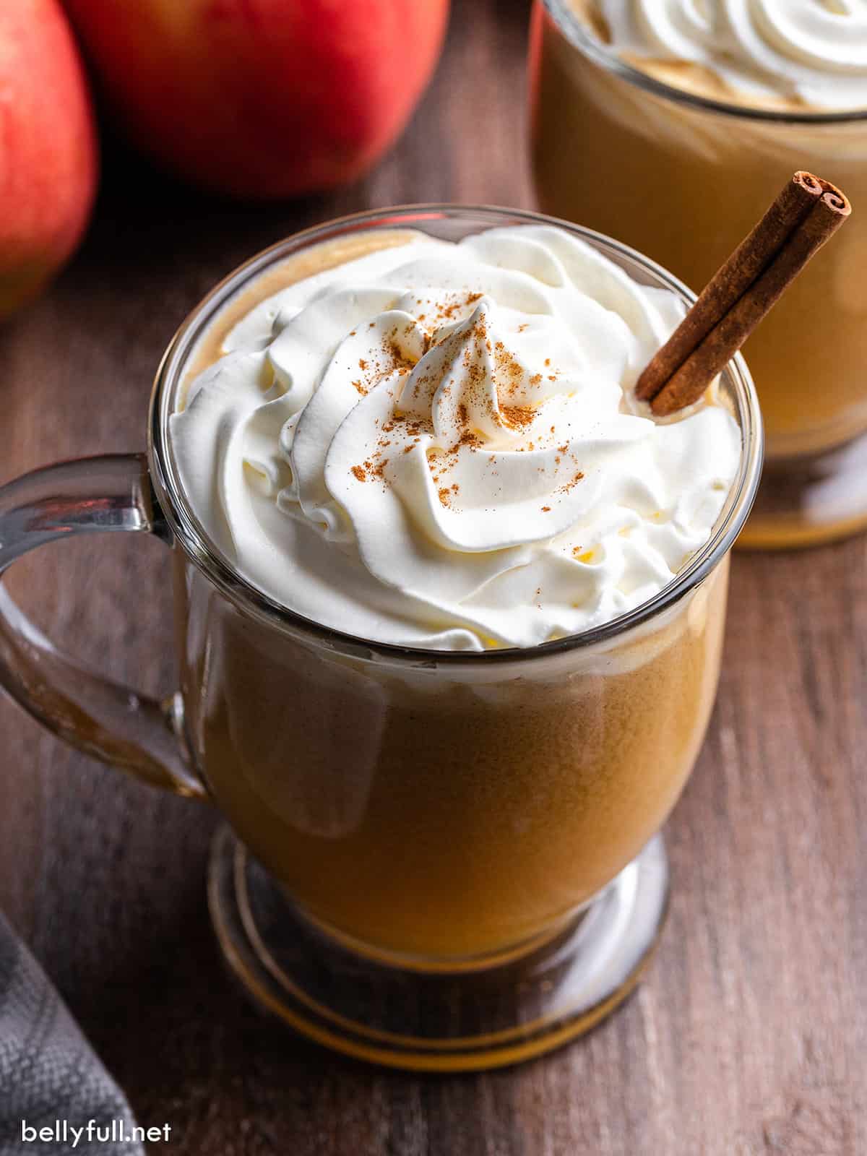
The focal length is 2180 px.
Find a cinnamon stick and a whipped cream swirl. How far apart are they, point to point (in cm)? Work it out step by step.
Cinnamon stick: pixel (743, 292), depth ≈ 30.5 cm
Whipped cream swirl: pixel (454, 443), depth ≈ 30.0 cm
Gap across the image ≈ 4.6 cm
Depth gap = 30.5 − 30.0 = 0.5 cm
Straight-line distance = √(gap across the image² + depth gap²) = √(4.6² + 0.5²) = 4.6 cm
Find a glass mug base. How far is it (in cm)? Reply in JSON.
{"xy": [437, 993], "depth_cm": 37.0}
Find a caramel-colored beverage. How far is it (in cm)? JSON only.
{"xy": [441, 755], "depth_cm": 29.5}
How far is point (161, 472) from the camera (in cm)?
29.9
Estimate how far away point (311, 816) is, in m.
0.315
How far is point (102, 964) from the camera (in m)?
0.370
